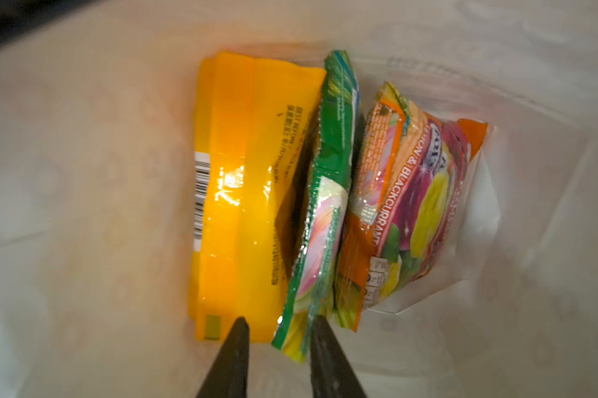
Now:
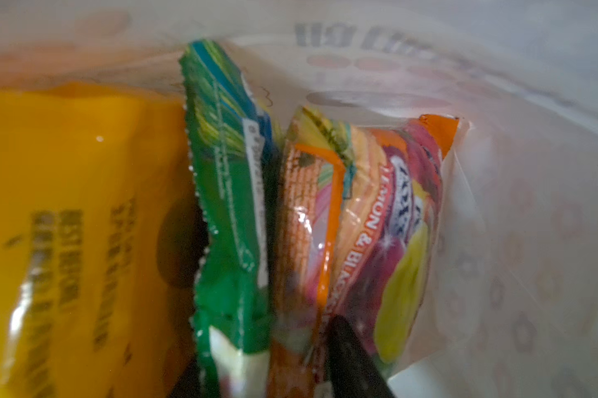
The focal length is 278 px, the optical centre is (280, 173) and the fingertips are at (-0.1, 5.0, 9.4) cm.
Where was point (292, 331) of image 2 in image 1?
[364, 207]
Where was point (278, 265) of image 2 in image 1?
[362, 169]
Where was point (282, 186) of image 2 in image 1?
[369, 125]
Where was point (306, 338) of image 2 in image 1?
[371, 213]
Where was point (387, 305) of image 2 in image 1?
[420, 217]
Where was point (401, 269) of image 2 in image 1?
[429, 192]
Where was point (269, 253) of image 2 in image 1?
[355, 159]
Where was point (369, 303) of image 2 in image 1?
[412, 211]
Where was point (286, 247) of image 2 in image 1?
[368, 158]
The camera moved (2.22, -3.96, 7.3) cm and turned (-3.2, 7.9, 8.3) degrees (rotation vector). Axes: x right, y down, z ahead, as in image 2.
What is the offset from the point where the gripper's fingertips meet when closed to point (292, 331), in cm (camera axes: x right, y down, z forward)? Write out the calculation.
Same point in image 1: (364, 207)
Lens distortion: small
Corrected for the turn = (364, 207) rotated by (3.2, -7.9, -8.3) degrees = (326, 181)
Parallax in y = 181 - 331 = -150 px
Pixels from centre = 181 - 173 = 8 px
Depth = (focal length * move down - pixels from centre * move ahead) / parallax = (278 * (-3.96) - 8 * 7.3) / (-150) = (-1100.88 - 58.4) / (-150) = -1159.28 / (-150) = 7.7 cm
Right of the camera: about 0.3 cm
Down from the camera: about 4.1 cm
From the fingertips = (right, down, depth) - fingertips = (0.3, 4.1, 7.7) - (-0.1, 5.0, 9.4) = (0.4, -0.9, -1.7) cm
Between the fingers? maybe
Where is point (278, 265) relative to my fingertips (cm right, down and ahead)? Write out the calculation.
Same point in image 1: (362, 169)
Lens distortion: small
Corrected for the turn = (362, 169) rotated by (3.2, -7.9, -8.3) degrees = (320, 145)
Parallax in y = 145 - 265 = -120 px
Pixels from centre = 145 - 173 = -28 px
Depth = (focal length * move down - pixels from centre * move ahead) / parallax = (278 * (-3.96) - (-28) * 7.3) / (-120) = (-1100.88 - (-204.4)) / (-120) = -896.48 / (-120) = 7.5 cm
Right of the camera: about 0.0 cm
Down from the camera: about 2.3 cm
From the fingertips = (right, down, depth) - fingertips = (0.0, 2.3, 7.5) - (-0.1, 5.0, 9.4) = (0.1, -2.7, -1.9) cm
Between the fingers? no
